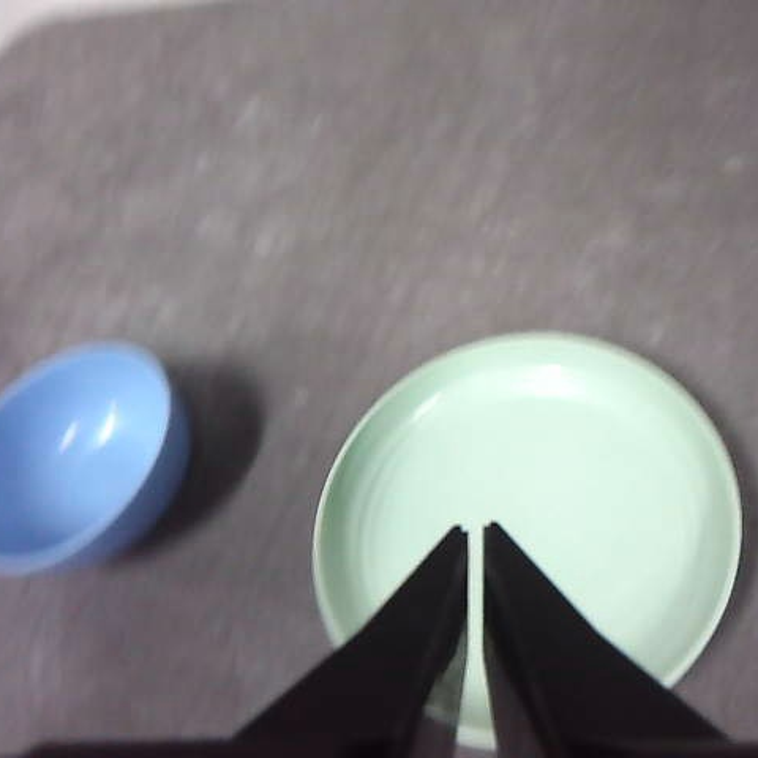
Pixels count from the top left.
What forward distance along the tool axis separates the fingertips from the green plate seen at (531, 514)?
A) 94 mm
B) 201 mm
B
Left/right offset of the green plate with respect to the end effector?
A) 29 mm to the right
B) 29 mm to the left
A
Quick sanity check: is the blue bowl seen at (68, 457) closer than 200 mm to the end effector tips?
A) Yes
B) No
B
